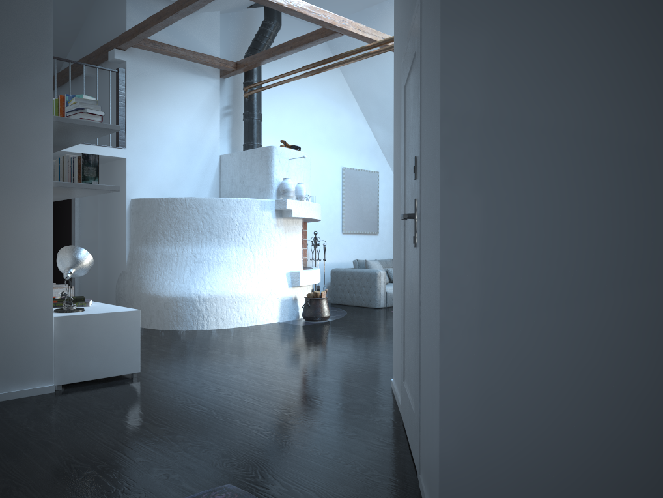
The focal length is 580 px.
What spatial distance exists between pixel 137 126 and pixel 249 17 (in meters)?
2.78

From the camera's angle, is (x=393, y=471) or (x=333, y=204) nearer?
(x=393, y=471)

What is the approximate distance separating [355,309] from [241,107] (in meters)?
3.59

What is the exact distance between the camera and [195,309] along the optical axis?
6757 millimetres

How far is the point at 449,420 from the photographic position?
1.84 metres

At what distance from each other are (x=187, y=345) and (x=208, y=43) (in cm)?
464

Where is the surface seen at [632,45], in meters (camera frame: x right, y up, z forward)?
(0.75, 0.51, 1.45)

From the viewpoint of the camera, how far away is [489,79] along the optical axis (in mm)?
1736

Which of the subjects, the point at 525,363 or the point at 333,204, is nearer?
the point at 525,363

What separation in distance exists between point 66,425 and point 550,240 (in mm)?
2770

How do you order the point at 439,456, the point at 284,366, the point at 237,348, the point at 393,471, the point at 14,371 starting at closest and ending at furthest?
the point at 439,456, the point at 393,471, the point at 14,371, the point at 284,366, the point at 237,348

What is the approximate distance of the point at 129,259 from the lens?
7.41m

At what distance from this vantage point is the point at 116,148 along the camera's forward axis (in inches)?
289

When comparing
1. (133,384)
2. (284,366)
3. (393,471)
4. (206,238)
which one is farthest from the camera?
(206,238)

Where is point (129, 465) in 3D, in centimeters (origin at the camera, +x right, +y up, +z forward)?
(-91, -97, 260)

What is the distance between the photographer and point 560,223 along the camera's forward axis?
1580 millimetres

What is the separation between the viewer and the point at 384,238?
11217 millimetres

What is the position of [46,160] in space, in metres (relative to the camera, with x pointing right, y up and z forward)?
(-1.90, 0.59, 3.86)

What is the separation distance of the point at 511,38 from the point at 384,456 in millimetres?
1913

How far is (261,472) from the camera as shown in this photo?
2.52 meters

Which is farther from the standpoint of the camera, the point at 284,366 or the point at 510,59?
the point at 284,366

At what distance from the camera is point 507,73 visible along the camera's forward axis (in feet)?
5.55

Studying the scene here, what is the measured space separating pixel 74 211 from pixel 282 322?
10.6ft
